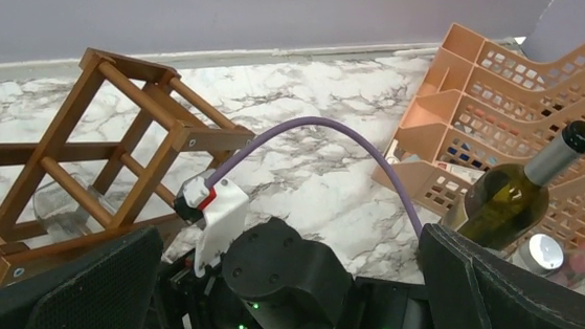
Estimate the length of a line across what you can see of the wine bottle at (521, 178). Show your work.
Physical size ≈ 5.8 cm
Opposite edges: (507, 163), (547, 206)
Size in the image = √((547 − 507)² + (206 − 163)²) = 59 px
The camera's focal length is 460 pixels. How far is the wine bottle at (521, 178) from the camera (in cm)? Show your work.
Distance from the camera = focal length × physical size / size in the image = 460 × 5.8 / 59 = 45.2 cm
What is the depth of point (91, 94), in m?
0.41
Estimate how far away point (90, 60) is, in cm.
39.4
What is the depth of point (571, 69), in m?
0.74
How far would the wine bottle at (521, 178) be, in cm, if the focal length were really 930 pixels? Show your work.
Distance from the camera = focal length × physical size / size in the image = 930 × 5.8 / 59 = 91.4 cm
